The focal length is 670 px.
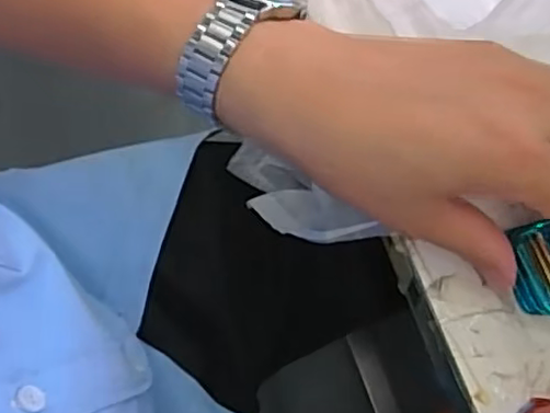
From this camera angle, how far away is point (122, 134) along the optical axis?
0.523 metres

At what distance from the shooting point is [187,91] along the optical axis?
0.297m

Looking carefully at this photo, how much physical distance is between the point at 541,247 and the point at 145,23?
21.2 centimetres

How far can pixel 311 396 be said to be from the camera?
1032 millimetres

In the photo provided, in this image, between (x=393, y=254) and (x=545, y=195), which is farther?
(x=393, y=254)

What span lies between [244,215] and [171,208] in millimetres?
50

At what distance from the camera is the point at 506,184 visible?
10.18 inches

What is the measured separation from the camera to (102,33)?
1.033 feet

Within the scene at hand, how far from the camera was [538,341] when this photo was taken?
31.7 centimetres

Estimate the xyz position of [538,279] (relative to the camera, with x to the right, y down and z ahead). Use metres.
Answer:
(0.124, 0.035, 0.313)

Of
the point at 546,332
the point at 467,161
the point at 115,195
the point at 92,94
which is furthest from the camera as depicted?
the point at 92,94

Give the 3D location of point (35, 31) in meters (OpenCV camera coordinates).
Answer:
(-0.114, -0.083, 0.325)

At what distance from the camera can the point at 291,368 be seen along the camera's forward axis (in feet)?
3.480

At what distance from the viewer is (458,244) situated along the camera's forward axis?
0.295 metres

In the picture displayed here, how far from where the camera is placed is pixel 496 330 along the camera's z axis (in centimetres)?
32.0

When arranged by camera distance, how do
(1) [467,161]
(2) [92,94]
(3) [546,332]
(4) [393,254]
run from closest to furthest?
(1) [467,161] < (3) [546,332] < (4) [393,254] < (2) [92,94]

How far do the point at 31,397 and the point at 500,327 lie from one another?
0.695 feet

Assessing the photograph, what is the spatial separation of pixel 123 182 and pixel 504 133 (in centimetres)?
27.4

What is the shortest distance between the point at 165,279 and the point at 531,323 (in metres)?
0.213

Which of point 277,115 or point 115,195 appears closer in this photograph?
point 277,115

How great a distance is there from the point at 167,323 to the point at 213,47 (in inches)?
7.44

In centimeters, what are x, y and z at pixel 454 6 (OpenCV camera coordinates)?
(9.3, -10.4, 35.1)

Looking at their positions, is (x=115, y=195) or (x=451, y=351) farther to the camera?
(x=115, y=195)
